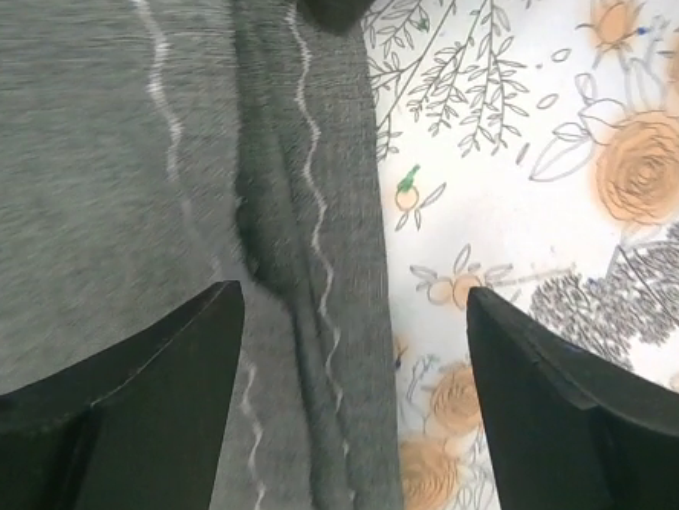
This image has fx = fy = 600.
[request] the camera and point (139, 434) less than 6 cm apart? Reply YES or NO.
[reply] NO
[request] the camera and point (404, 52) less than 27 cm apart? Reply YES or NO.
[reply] YES
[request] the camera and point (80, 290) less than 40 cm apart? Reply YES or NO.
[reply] YES
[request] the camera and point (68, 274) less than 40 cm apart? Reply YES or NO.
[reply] YES
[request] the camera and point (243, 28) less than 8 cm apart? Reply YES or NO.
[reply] NO
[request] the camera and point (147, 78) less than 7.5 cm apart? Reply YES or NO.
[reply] NO
